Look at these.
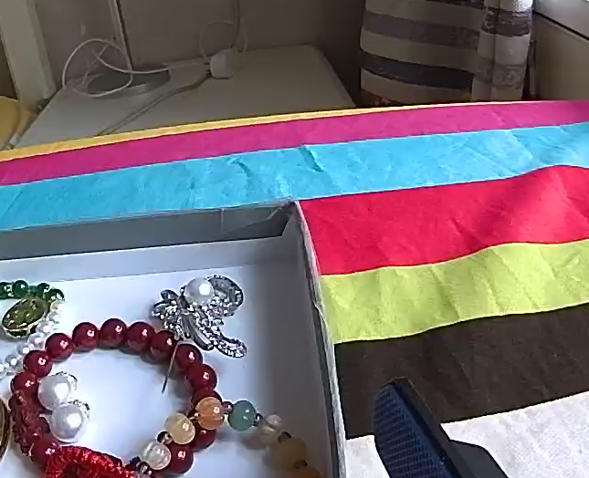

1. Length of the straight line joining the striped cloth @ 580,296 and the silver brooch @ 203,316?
16.6 cm
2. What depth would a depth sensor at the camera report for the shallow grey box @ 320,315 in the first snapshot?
18.5 cm
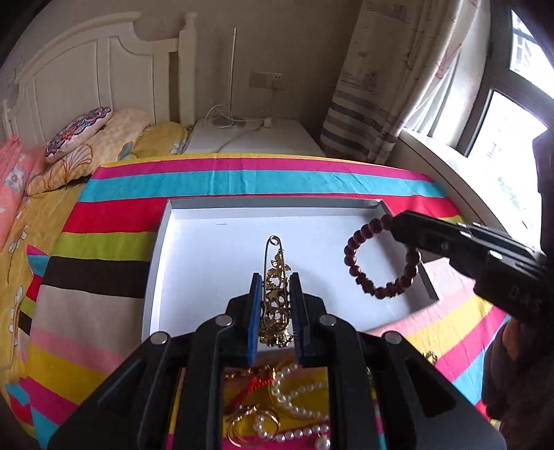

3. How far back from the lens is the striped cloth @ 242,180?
32.3 cm
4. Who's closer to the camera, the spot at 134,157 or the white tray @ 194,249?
the white tray @ 194,249
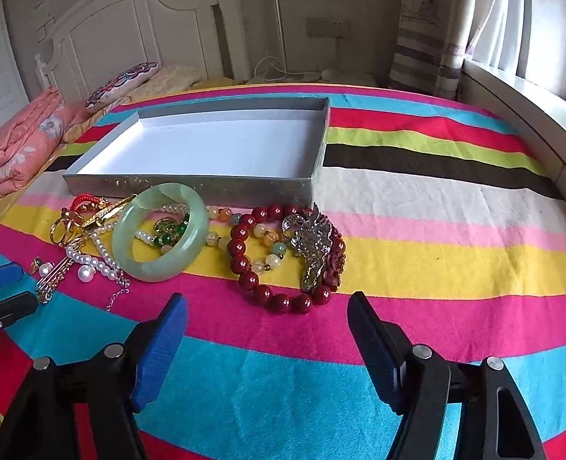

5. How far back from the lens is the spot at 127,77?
82.8 cm
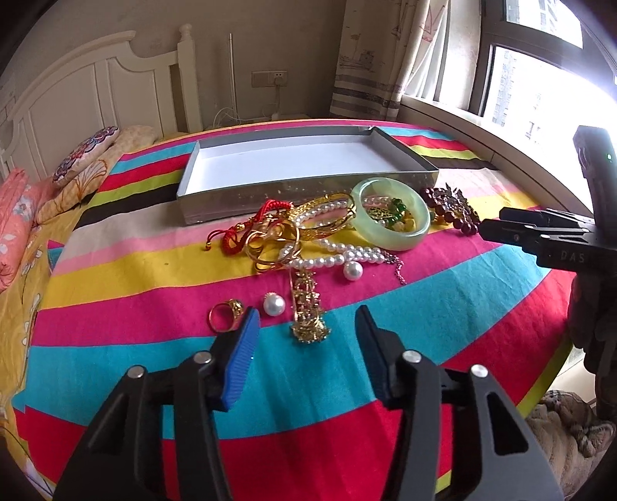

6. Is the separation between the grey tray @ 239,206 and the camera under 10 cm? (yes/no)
no
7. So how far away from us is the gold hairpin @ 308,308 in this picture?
14.8 cm
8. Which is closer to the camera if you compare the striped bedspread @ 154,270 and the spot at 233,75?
the striped bedspread @ 154,270
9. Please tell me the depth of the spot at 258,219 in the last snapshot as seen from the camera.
17.9 cm
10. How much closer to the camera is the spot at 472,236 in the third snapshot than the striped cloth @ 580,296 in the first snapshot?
5.7 cm
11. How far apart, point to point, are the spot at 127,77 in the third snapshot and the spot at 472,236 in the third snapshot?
118.2 cm
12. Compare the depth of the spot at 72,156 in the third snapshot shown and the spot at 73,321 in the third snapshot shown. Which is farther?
the spot at 72,156 in the third snapshot shown
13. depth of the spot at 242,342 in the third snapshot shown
13.9 cm
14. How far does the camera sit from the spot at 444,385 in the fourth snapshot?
6.4 cm
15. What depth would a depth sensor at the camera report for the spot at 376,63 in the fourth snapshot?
68.9 cm
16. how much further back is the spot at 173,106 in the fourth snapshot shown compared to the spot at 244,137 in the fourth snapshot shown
49.8 cm
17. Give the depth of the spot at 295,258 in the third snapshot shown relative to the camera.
17.5 cm
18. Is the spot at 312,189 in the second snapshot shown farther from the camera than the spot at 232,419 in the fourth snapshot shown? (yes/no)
yes
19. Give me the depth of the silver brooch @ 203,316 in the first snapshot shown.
20.8 cm
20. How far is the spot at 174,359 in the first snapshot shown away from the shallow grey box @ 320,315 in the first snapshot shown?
5.7 cm
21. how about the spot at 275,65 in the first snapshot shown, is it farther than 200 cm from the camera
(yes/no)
no
